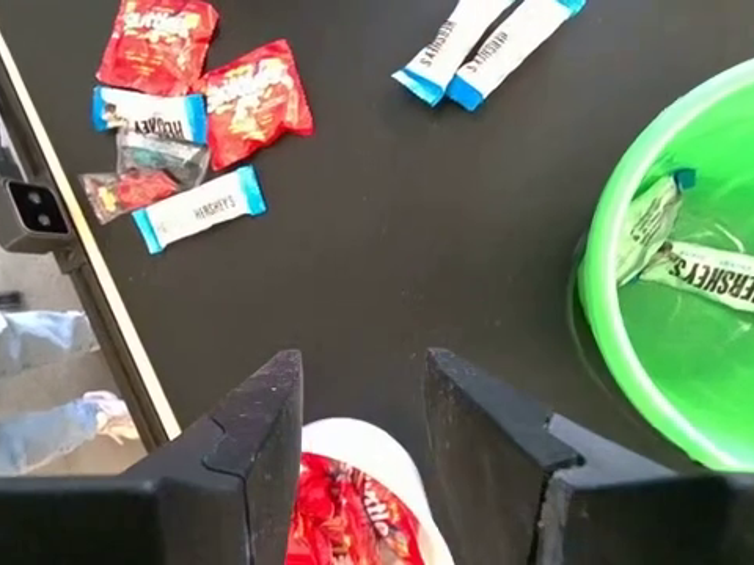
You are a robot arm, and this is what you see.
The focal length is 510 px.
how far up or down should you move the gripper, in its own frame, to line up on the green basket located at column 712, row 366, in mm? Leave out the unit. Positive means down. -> 93
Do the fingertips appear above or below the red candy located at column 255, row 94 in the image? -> below
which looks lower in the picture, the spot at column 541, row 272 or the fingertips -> the fingertips
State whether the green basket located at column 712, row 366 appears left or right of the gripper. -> right
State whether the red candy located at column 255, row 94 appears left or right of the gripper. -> left
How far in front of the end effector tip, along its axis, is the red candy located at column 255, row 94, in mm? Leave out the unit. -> 278
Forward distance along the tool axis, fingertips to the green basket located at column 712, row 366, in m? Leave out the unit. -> 0.162
